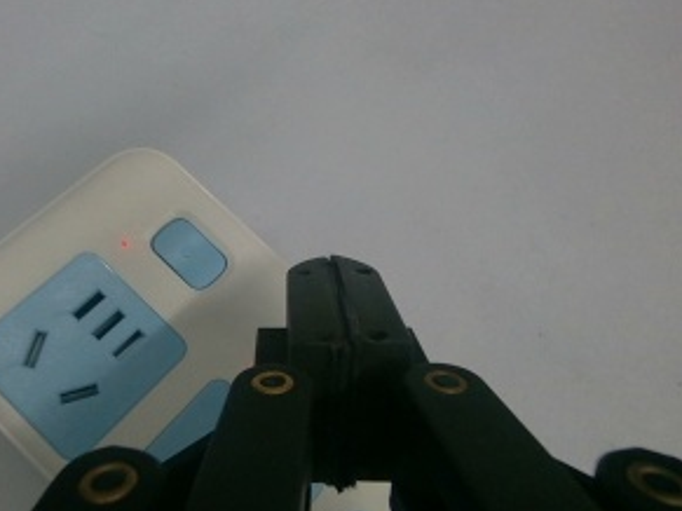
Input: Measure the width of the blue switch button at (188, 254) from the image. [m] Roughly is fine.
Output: Roughly 0.01 m.
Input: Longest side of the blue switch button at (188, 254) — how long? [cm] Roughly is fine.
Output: Around 2 cm, longest side.
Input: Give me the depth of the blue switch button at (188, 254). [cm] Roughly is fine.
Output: Estimated at 12 cm.
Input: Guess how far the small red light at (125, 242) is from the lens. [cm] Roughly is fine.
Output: The depth is 12 cm.
